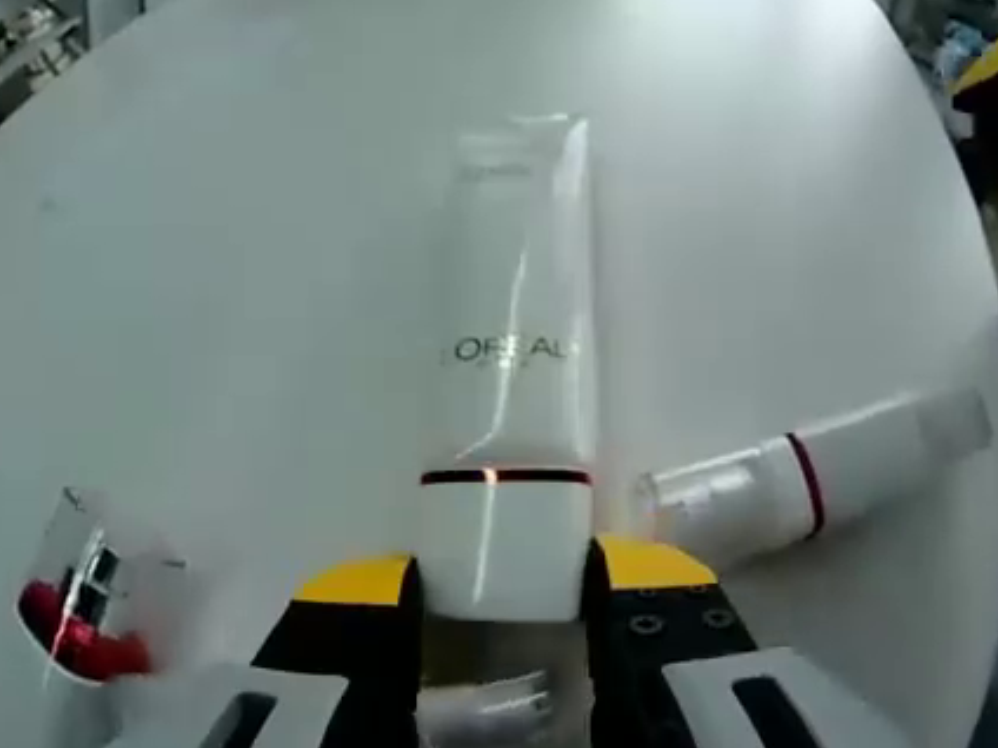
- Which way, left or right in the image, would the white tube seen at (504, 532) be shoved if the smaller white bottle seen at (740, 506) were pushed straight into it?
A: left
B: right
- A
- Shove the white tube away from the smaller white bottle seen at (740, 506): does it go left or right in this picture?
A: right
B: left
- B
